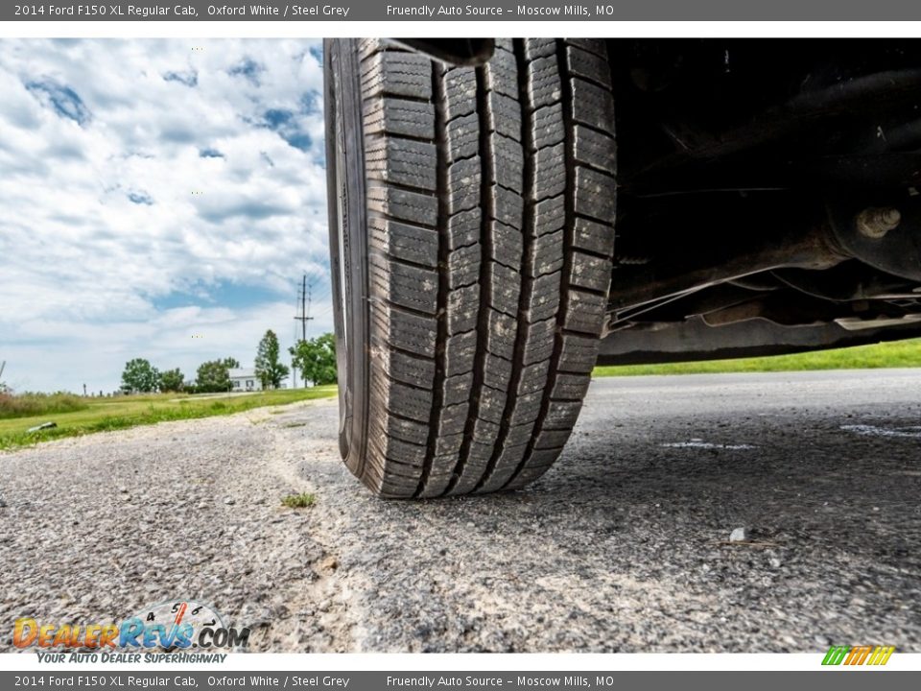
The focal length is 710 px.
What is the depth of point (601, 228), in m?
0.80
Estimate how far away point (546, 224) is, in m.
0.78
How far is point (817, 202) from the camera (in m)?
0.92
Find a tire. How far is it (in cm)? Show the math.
Location: (466, 257)
Endpoints: (447, 491), (497, 42)
Size in the image = √((497 - 447)² + (491 - 42)²) = 452 px
Real size ≈ 50.0 cm
Depth = focal length × real size / size in the image = 710 × 50.0 / 452 = 78.5 cm
